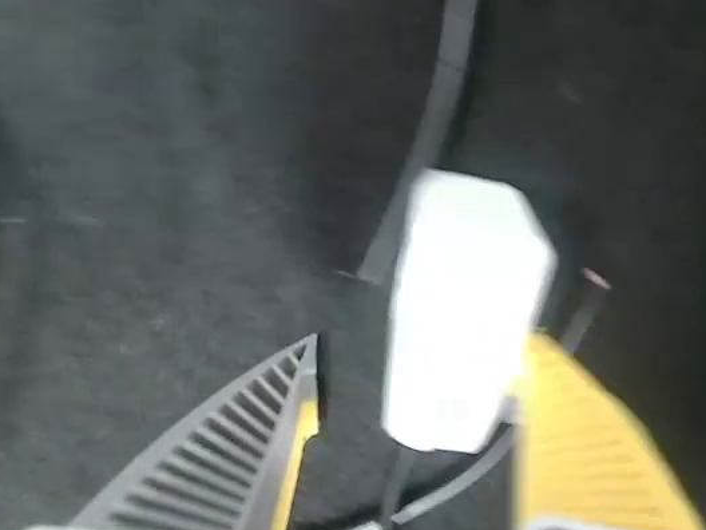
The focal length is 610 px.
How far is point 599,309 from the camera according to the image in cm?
13.9

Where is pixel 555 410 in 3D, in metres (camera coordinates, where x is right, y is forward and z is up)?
(0.034, 0.102, -0.024)

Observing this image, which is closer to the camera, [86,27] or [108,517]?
[108,517]

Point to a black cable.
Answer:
[448,67]

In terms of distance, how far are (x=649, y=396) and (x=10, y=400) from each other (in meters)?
0.16

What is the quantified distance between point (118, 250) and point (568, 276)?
0.10 meters

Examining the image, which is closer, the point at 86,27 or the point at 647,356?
the point at 86,27

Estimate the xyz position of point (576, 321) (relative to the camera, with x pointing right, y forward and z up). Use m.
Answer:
(0.052, 0.141, -0.013)

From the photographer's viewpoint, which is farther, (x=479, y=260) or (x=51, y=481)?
(x=51, y=481)

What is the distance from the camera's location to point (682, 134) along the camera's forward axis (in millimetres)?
123

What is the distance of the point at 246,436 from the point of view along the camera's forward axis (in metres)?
0.10

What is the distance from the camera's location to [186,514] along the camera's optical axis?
81 millimetres

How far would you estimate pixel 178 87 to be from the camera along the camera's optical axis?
12.0cm

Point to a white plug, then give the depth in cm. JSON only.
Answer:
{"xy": [465, 307], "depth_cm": 11.1}

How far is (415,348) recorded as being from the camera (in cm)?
11.6

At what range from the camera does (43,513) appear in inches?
6.51

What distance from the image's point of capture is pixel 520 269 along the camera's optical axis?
0.355ft

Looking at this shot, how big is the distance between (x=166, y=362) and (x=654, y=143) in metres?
0.12

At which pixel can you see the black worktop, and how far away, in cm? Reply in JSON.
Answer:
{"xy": [143, 147], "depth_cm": 12.5}
